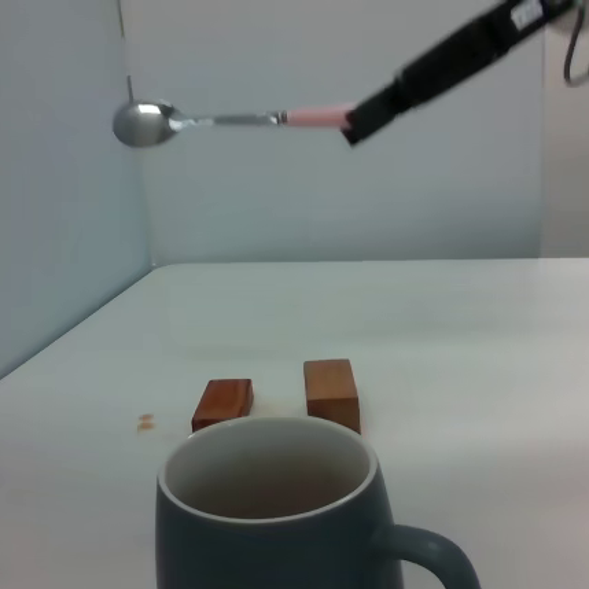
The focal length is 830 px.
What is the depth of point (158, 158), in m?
0.903
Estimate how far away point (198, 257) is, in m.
0.928
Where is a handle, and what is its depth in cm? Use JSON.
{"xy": [423, 548], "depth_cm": 27.2}
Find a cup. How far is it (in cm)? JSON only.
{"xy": [283, 548], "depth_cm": 26.9}
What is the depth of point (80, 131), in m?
0.787
